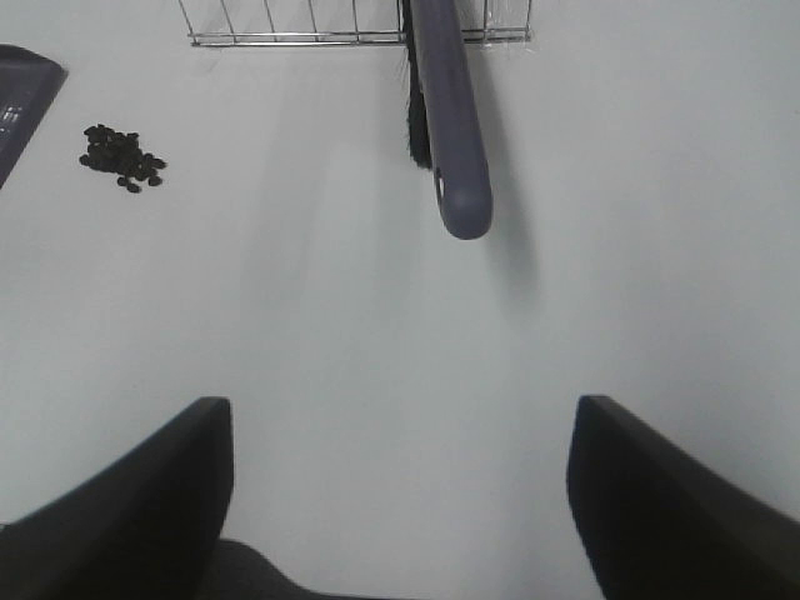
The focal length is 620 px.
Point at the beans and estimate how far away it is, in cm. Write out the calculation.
Pixel: (120, 156)
Edges: (113, 173), (137, 133)
Apparent span = √((137 - 113)² + (173 - 133)²) = 47 px
Physical span ≈ 4.0 cm
Depth = focal length · physical span / apparent span = 620 · 4.0 / 47 = 52.8 cm
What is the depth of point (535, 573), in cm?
36.4
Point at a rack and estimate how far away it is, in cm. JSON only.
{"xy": [311, 24], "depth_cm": 56.8}
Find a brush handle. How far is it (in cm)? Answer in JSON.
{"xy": [444, 113], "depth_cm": 33.2}
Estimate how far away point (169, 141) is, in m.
0.514
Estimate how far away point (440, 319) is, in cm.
43.2
